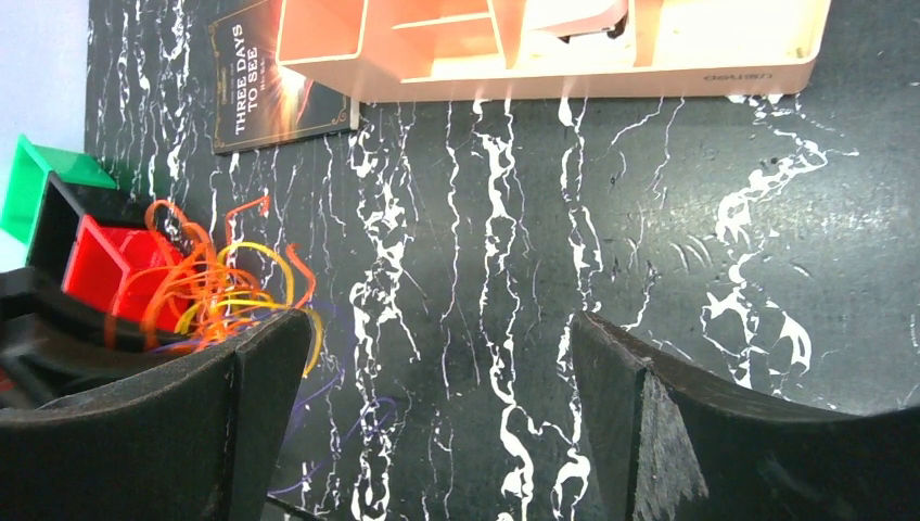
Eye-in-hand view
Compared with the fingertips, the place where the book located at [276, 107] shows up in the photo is higher.
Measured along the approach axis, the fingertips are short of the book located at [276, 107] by 33.4 centimetres.
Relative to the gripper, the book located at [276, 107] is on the left.
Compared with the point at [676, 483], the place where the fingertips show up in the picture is higher.
